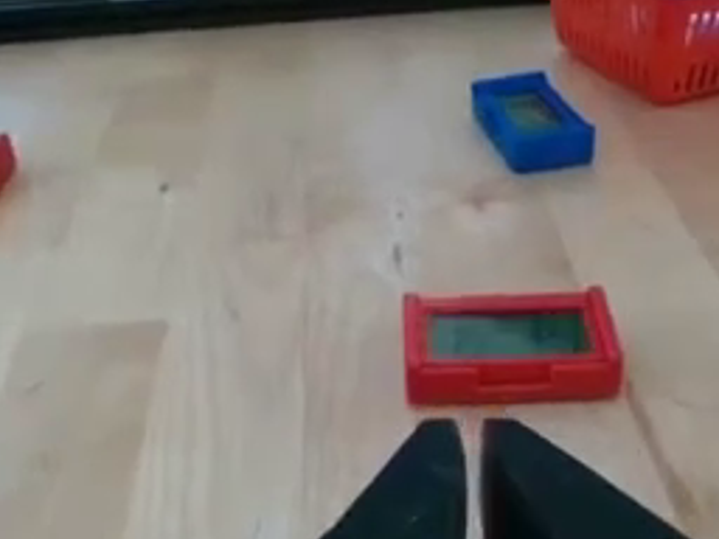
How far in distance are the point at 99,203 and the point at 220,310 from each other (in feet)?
0.315

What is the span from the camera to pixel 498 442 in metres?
0.097

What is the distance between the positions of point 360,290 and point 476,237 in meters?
0.052

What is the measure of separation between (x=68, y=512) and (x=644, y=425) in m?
0.157

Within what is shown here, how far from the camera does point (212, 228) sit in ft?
1.158

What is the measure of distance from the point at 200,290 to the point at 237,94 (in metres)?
0.167

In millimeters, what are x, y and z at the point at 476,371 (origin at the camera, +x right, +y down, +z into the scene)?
(33, 29, 257)

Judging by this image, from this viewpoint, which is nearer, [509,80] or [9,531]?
[9,531]

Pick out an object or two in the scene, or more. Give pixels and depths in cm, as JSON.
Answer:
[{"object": "blue block", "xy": [532, 116], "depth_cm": 39.0}, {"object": "green-faced red block", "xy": [512, 341], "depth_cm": 26.6}]

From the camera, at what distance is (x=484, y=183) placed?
367 millimetres

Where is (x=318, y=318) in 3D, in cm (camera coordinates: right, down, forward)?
(-1.3, 1.6, 30.1)

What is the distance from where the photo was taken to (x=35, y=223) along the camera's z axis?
0.364 metres

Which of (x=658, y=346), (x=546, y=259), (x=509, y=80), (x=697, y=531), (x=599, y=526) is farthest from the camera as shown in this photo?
(x=509, y=80)

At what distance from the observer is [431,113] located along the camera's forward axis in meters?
0.424

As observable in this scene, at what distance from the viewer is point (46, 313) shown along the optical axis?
1.030ft

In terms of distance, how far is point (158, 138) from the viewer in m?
0.420

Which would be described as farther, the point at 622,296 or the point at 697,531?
the point at 622,296

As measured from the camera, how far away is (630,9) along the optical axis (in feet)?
1.299
